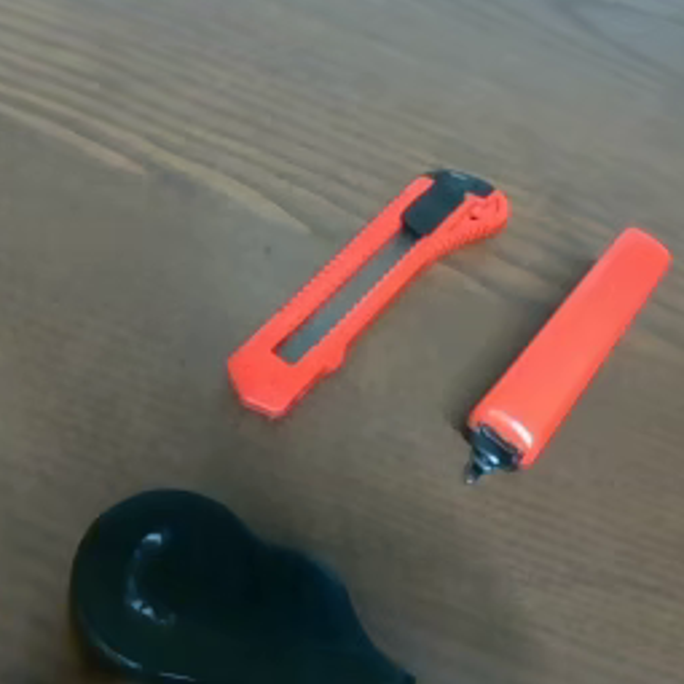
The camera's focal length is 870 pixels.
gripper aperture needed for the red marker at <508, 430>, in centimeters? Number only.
2.1

